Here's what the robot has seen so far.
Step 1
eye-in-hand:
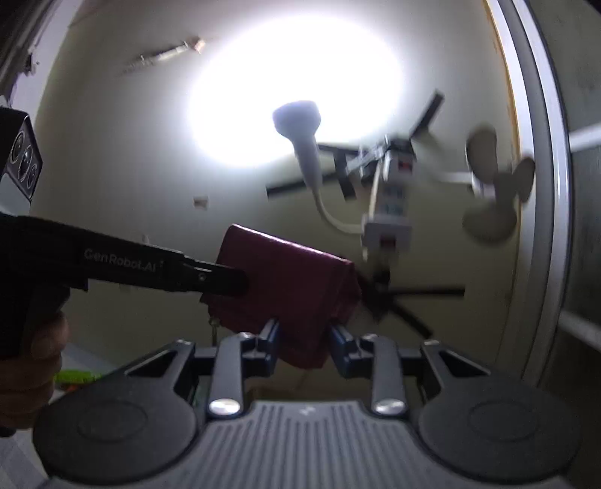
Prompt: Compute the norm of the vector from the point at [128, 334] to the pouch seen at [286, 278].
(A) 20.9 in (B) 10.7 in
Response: (A) 20.9 in

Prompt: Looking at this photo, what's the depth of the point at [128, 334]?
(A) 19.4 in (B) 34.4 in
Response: (A) 19.4 in

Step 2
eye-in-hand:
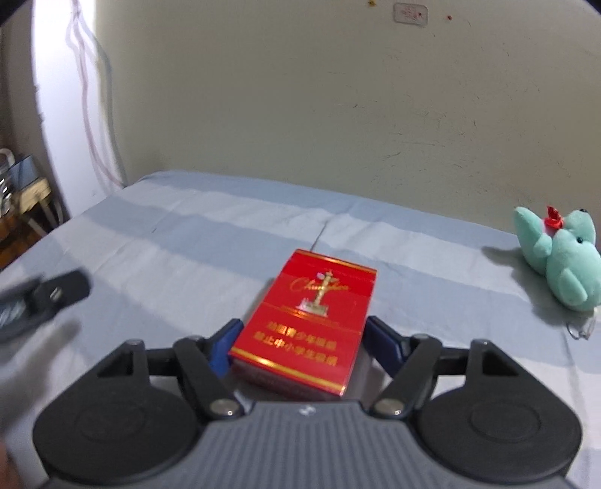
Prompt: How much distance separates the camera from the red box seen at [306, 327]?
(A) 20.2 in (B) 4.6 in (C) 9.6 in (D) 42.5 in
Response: (B) 4.6 in

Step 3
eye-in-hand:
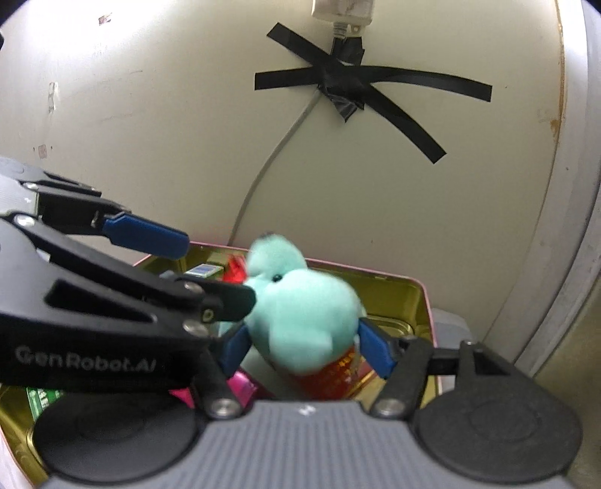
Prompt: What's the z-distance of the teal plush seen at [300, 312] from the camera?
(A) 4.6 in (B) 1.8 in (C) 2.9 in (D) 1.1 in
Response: (A) 4.6 in

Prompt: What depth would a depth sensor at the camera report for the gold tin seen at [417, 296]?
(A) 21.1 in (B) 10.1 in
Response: (B) 10.1 in

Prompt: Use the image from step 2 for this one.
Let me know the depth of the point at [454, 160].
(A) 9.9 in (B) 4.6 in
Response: (A) 9.9 in

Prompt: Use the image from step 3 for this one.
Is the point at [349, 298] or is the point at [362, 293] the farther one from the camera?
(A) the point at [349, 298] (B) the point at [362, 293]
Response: (B) the point at [362, 293]

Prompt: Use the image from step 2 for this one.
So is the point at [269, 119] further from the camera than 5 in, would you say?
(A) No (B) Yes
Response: (B) Yes

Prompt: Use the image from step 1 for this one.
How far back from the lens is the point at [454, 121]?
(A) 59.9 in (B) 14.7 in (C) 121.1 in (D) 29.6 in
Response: (B) 14.7 in

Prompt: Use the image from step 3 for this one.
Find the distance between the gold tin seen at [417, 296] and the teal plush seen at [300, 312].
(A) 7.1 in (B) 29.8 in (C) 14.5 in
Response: (A) 7.1 in

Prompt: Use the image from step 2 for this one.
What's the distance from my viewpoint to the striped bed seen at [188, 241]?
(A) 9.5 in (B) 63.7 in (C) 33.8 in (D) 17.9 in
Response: (A) 9.5 in

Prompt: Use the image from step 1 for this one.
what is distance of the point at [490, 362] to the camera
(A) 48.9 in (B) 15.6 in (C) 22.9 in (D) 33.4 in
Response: (B) 15.6 in

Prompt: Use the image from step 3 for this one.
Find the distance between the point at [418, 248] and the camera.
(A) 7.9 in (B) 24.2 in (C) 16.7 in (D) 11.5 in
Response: (D) 11.5 in

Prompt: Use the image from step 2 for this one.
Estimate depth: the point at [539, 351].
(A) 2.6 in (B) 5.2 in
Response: (B) 5.2 in

